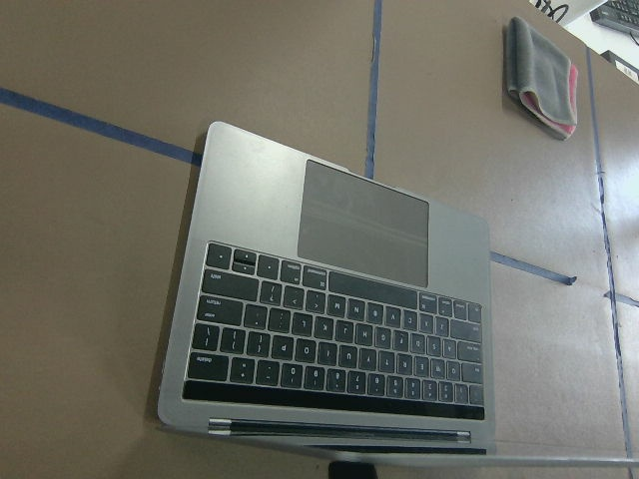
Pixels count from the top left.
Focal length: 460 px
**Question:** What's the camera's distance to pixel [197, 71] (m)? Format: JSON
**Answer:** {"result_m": 0.359}

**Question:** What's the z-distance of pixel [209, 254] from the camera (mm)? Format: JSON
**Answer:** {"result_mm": 323}

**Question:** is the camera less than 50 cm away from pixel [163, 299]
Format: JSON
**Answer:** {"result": true}

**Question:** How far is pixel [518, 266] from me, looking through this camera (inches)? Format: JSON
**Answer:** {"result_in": 20.2}

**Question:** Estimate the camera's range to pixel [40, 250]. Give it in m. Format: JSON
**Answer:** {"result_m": 0.277}

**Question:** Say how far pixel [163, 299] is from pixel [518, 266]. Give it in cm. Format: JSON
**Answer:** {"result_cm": 38.4}

